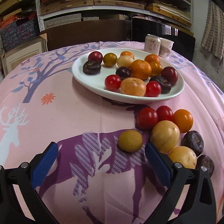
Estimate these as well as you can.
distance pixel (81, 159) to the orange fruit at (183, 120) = 14.7 cm
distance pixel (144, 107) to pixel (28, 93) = 25.6 cm
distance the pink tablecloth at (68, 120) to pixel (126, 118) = 8.8 cm
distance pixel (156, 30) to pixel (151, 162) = 285.6 cm
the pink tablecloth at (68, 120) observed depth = 15.1 cm
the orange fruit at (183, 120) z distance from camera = 12.8 cm
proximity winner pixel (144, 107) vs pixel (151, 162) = pixel (151, 162)
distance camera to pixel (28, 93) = 19.3 cm
